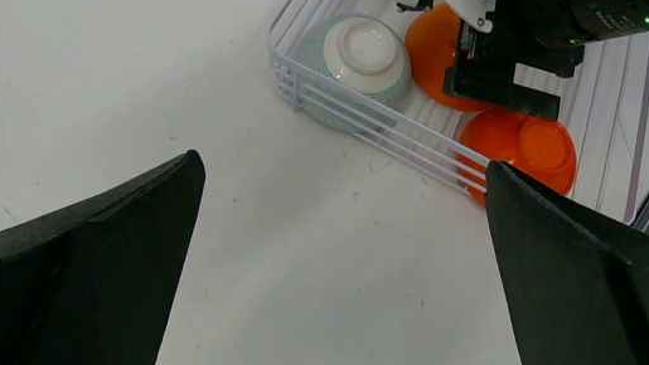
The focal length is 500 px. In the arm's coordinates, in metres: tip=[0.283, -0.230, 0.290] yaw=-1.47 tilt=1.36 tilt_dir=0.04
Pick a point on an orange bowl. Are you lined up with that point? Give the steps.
Orange bowl: pixel (536, 145)
Spot straight below the gripper: (265, 285)
Offset right in the picture ~ 0.208 m
Offset up in the picture ~ 0.112 m
Picture right, in the arm's axes = (cos(yaw), sin(yaw)) = (cos(-1.47), sin(-1.47)) = (0.101, -0.995)
Picture up, in the arm's axes = (-sin(yaw), cos(yaw)) = (0.995, 0.101)
Move = offset right * picture right + offset up * picture up = 0.208 * (0.101, -0.995) + 0.112 * (0.995, 0.101) = (0.132, -0.196) m
Target = tip + move = (0.283, -0.230) + (0.132, -0.196) = (0.415, -0.426) m
Length of the move = sqrt(0.132**2 + (-0.196)**2) = 0.236 m
Lined up (within 0.02 m)? 0.236 >= 0.02, so no
